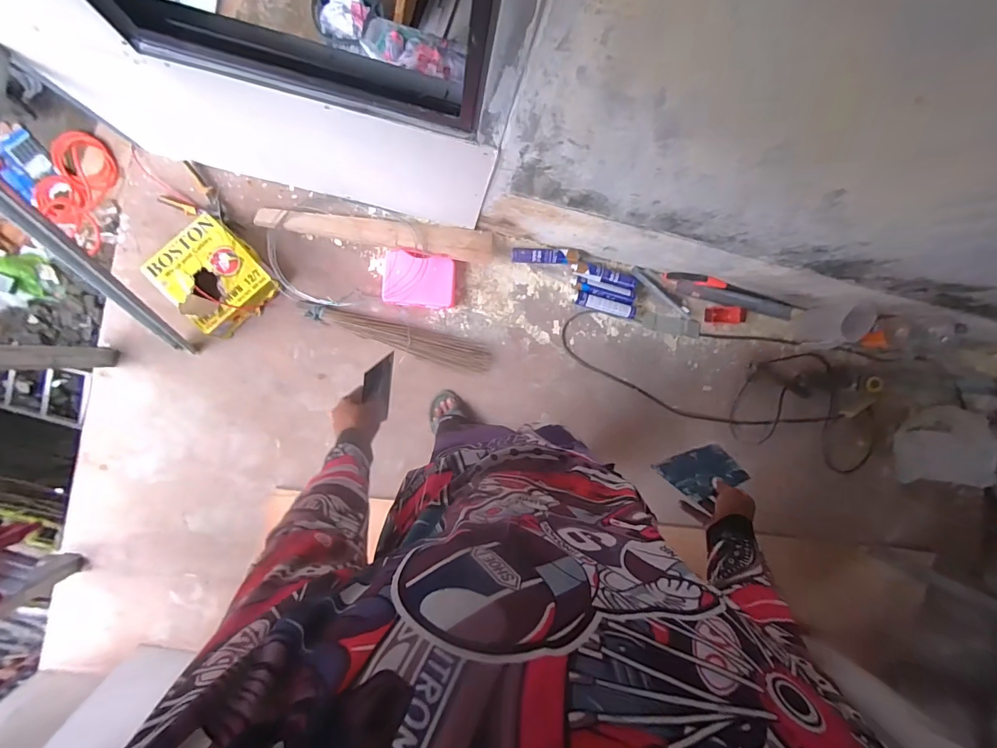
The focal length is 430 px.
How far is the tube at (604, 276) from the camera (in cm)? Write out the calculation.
Opposite edges: (571, 265), (637, 283)
Actual span ≈ 22.6 cm
Apparent span = √((637 - 571)² + (283 - 265)²) = 68 px
Distance = focal length × actual span / apparent span = 430 × 22.6 / 68 = 142.9 cm
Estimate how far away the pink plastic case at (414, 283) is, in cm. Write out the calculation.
Opposite edges: (382, 278), (456, 278)
Actual span ≈ 22.6 cm
Apparent span = 456 - 382 = 74 px
Distance = focal length × actual span / apparent span = 430 × 22.6 / 74 = 131.3 cm
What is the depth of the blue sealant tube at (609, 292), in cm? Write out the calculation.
Opposite edges: (575, 283), (635, 299)
Actual span ≈ 20.5 cm
Apparent span = √((635 - 575)² + (299 - 283)²) = 62 px
Distance = focal length × actual span / apparent span = 430 × 20.5 / 62 = 142.2 cm
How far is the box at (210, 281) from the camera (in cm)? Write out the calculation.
Opposite edges: (179, 232), (259, 314)
Actual span ≈ 32.5 cm
Apparent span = √((259 - 179)² + (314 - 232)²) = 115 px
Distance = focal length × actual span / apparent span = 430 × 32.5 / 115 = 121.5 cm
